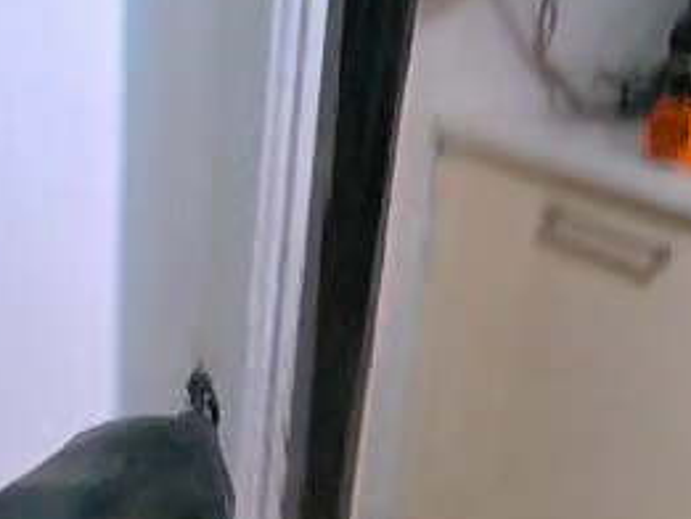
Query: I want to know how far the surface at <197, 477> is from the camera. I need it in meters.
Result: 0.093 m
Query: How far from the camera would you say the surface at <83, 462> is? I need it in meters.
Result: 0.085 m
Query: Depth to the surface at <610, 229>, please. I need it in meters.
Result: 1.112 m
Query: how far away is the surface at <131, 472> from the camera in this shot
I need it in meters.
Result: 0.084 m
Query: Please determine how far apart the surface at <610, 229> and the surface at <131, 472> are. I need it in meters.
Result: 1.071 m
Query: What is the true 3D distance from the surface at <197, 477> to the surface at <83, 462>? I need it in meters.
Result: 0.012 m
